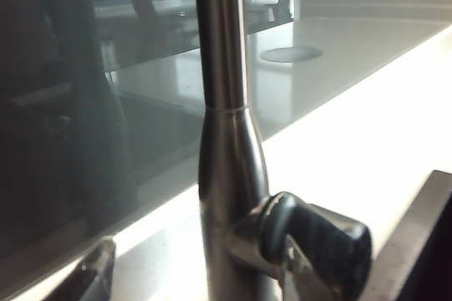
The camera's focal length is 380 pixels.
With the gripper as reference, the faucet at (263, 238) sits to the right.
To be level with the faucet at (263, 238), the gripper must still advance 0.5 in.
